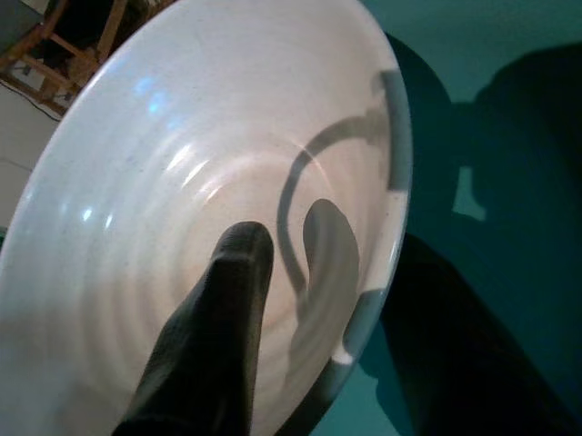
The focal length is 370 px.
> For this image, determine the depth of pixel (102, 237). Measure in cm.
The camera is 17.6 cm from pixel (102, 237).
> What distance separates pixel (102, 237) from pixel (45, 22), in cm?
About 120.6 cm, straight-line.
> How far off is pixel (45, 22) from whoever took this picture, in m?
About 1.051 m from the camera.
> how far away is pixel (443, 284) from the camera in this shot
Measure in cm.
7.1 cm from the camera.
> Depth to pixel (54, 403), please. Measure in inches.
Around 5.4 in.
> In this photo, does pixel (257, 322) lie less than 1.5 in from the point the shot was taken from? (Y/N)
N
